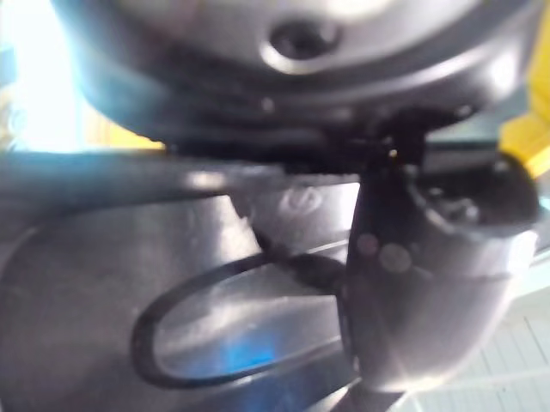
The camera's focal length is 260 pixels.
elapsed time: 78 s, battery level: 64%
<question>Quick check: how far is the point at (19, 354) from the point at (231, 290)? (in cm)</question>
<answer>Straight line: 5.7 centimetres.</answer>
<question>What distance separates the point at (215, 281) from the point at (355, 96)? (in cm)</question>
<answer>I get 7.3 centimetres.</answer>
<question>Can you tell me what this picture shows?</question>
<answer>It is a blurry close-up of shiny dark parts, including a rounded piece at the top, a thin loop and a cylinder-like piece on the right, with bright light and patches of yellow behind them.</answer>
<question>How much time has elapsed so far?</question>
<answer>78 s</answer>
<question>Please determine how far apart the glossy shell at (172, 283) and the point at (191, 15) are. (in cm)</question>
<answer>Best guess: 7.1 centimetres.</answer>
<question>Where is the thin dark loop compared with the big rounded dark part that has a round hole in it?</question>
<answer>The thin dark loop is below the big rounded part.</answer>
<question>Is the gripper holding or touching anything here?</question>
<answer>It's too blurry and close-up to tell whether the gripper is holding or touching anything.</answer>
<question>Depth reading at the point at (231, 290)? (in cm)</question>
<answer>9.6 centimetres from the camera.</answer>
